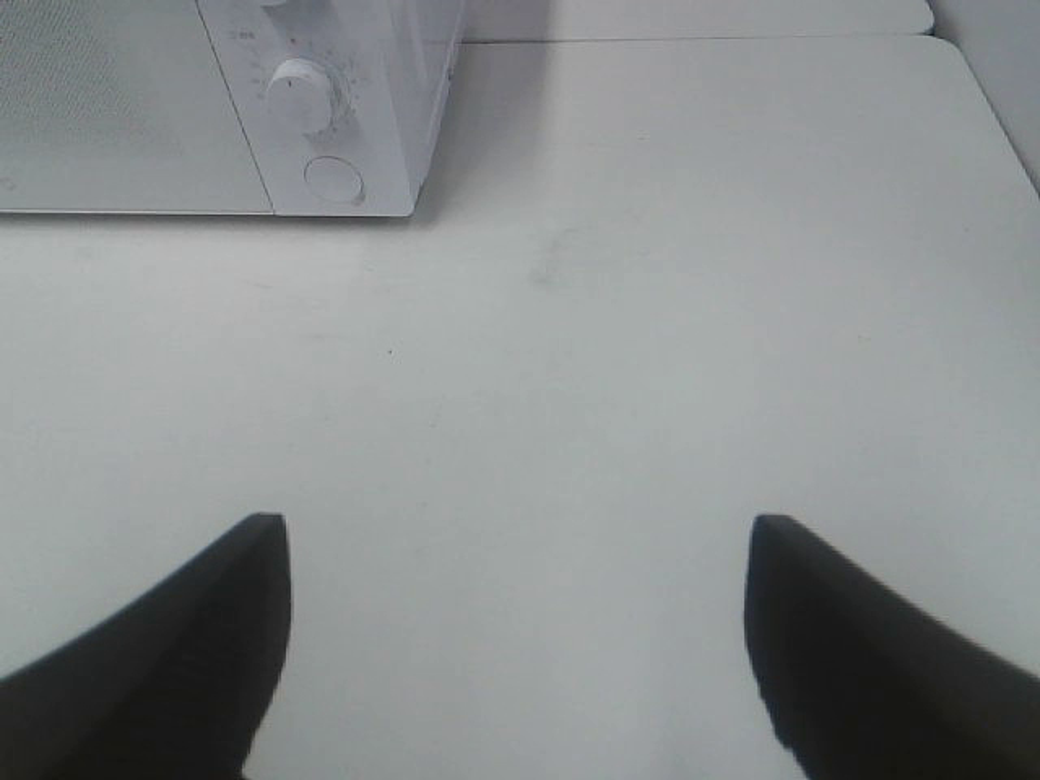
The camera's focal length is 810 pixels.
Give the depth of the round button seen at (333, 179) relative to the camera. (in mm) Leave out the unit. 505
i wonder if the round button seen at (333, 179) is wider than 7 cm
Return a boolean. false
